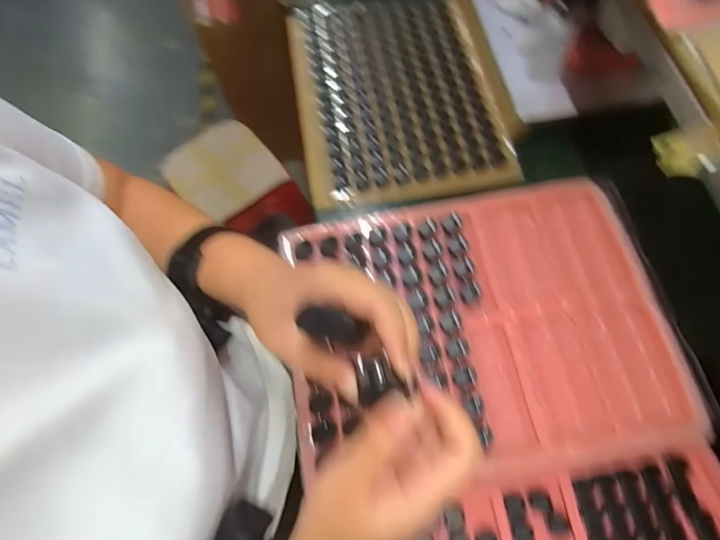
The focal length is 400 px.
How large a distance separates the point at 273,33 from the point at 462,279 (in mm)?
931

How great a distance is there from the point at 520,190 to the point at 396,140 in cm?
26.0

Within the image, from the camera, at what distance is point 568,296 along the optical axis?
558 millimetres

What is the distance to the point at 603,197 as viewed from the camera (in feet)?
1.965

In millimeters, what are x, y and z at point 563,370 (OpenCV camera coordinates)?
(267, 131, 521)

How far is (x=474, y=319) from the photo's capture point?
54.8cm

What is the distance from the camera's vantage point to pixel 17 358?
0.186 m

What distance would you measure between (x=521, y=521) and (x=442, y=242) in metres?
0.389

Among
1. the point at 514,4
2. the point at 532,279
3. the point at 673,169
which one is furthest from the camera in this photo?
the point at 514,4

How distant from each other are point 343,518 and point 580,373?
426 millimetres

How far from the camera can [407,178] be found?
0.725 meters

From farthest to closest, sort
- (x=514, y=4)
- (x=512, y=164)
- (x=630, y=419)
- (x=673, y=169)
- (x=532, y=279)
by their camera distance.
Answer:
1. (x=514, y=4)
2. (x=512, y=164)
3. (x=532, y=279)
4. (x=630, y=419)
5. (x=673, y=169)

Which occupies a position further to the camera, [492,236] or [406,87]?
[406,87]

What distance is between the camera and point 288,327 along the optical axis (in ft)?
0.795

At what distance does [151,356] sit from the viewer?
236 mm

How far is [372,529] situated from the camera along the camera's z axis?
20.7 cm

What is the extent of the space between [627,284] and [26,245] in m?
0.643

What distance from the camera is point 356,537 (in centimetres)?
21.1

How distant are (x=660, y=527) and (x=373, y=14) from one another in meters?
1.026

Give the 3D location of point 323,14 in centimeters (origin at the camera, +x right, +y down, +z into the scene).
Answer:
(-8.2, -57.8, 91.7)

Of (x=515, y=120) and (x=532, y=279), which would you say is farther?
(x=515, y=120)

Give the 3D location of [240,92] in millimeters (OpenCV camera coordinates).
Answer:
(-397, -595, 1357)
